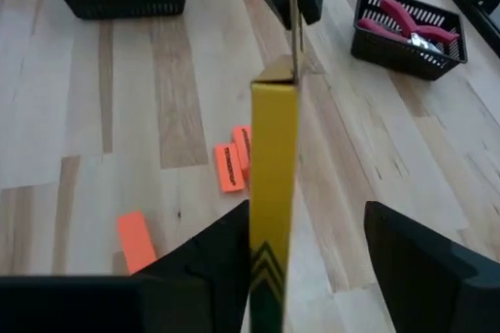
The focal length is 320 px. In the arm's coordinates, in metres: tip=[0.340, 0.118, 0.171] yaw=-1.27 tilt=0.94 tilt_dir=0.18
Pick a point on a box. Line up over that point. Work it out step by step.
Box: at (274, 178)
Spot straight below the gripper: (258, 302)
Error right in the picture ≈ -0.019 m, after correcting for the viewing angle (in raw pixels, the point is right of the landing spot)
Error up in the picture ≈ -0.011 m, after correcting for the viewing angle (in raw pixels, the point is above the landing spot)
Picture right, in the arm's axes = (cos(yaw), sin(yaw)) = (cos(-1.27), sin(-1.27)) = (0.296, -0.955)
Picture up, in the arm's axes = (-sin(yaw), cos(yaw)) = (0.955, 0.296)
Move = error right * picture right + error up * picture up = -0.019 * (0.296, -0.955) + (-0.011) * (0.955, 0.296) = (-0.016, 0.015) m
Target = tip + move = (0.340, 0.118) + (-0.016, 0.015) = (0.324, 0.133) m
Distance to move = sqrt((-0.016)^2 + 0.015^2) = 0.022 m
Lined up already (within 0.02 m)? 0.022 >= 0.02, so no
